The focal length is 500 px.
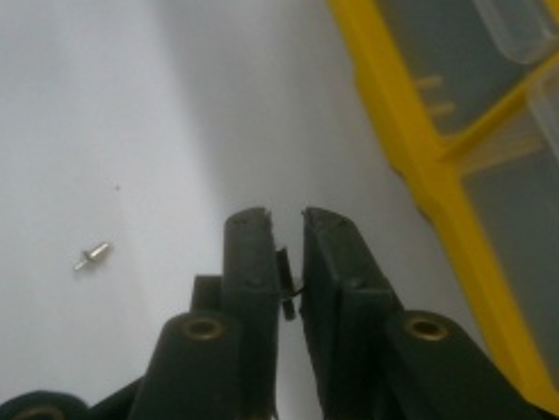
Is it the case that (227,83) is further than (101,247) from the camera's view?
Yes

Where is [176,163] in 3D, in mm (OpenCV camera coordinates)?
(-48, -22, 230)

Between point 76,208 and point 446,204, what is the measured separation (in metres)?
0.164

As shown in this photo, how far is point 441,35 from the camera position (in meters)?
0.224

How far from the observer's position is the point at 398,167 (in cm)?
24.8

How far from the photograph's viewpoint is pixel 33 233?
0.672 ft

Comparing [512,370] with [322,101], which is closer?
[512,370]

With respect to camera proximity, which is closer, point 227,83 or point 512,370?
point 512,370

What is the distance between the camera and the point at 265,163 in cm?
24.1

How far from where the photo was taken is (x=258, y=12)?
0.883 ft

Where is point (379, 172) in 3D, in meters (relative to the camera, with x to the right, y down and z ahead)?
(0.049, -0.019, 0.253)

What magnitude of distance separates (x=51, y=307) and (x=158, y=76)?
4.76 inches

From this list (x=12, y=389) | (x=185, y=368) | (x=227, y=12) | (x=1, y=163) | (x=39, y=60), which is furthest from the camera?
(x=227, y=12)

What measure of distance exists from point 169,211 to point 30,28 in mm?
117

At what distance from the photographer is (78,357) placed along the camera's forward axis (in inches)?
7.61

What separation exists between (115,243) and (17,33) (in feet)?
0.389

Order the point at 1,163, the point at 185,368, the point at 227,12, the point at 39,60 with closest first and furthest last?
1. the point at 185,368
2. the point at 1,163
3. the point at 39,60
4. the point at 227,12

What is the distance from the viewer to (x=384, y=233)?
242mm

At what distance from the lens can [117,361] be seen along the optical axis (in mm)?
196

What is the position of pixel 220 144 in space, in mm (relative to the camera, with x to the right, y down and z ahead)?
(-29, -31, 238)

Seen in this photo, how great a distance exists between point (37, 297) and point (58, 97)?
9.5 cm

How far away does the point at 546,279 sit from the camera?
203 millimetres

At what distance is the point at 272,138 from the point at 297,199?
0.111 feet
